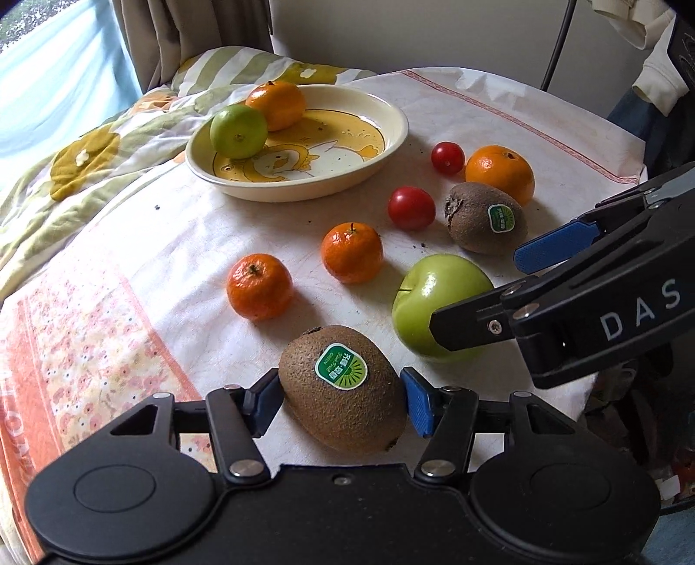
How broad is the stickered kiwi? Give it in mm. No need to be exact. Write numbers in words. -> Forty-seven millimetres
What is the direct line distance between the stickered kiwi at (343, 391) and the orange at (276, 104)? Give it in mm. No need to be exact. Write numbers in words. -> Two hundred seventy-three millimetres
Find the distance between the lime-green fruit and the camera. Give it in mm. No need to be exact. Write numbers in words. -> Two hundred thirty-nine millimetres
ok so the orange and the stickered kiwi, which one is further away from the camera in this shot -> The orange
